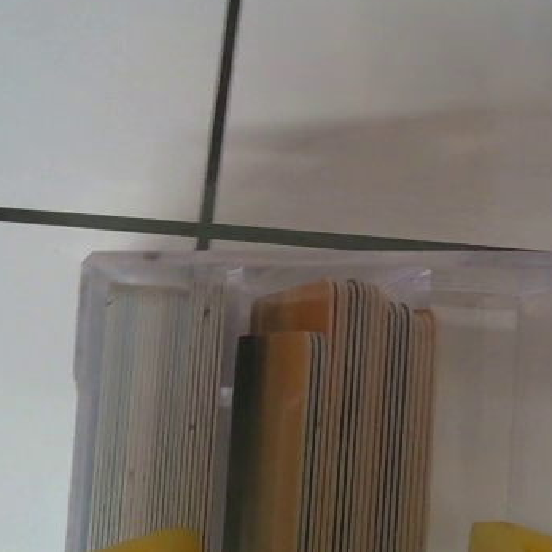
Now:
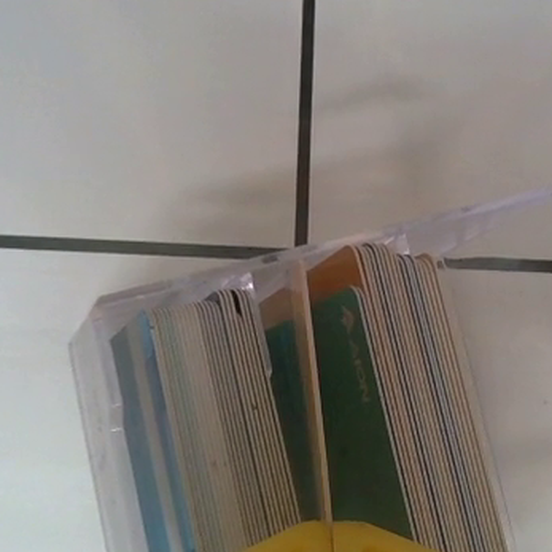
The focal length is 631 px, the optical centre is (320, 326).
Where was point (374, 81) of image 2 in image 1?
out of view
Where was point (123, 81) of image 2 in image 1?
[396, 47]
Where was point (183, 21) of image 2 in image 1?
out of view
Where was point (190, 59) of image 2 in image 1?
[477, 15]
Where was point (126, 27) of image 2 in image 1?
out of view
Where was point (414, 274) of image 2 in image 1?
moved
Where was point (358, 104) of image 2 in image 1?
out of view
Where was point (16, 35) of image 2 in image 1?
out of view
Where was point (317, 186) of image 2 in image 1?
out of view
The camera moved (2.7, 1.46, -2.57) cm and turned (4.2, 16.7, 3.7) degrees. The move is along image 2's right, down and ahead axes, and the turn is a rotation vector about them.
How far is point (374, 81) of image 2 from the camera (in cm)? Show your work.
Match in image 1: out of view, so can't triangulate
Depth by eye ≈ 19.5 cm
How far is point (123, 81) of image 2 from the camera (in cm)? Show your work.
Match in image 1: (396, 47)
Lens distortion: small
Without the rotation = (396, 47) rotated by (-4.2, -16.7, -3.7) degrees = (195, 100)
Shift in x = 195 − 123 = 72 px
Pixels from centre = 195 − 320 = -125 px
Depth = (focal length × move right − pixels from centre × move ahead) ÷ shift = (631 × 2.7 − (-125) × (-2.57)) ÷ 72 = (1703.7 − 321.25) ÷ 72 = 1382.45 ÷ 72 = 19.2 cm
